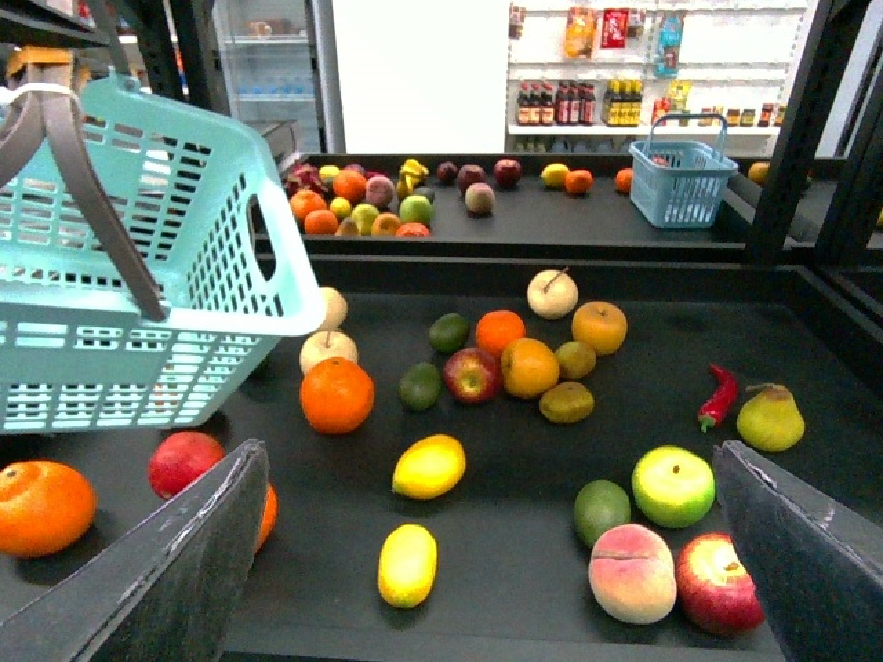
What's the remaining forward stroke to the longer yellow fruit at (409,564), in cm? About 25.7 centimeters.
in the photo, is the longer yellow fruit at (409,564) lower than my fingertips Yes.
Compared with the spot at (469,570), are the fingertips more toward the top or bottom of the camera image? Top.
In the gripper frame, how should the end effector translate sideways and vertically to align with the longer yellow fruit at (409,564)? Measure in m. Left by 0.039 meters, down by 0.365 meters.
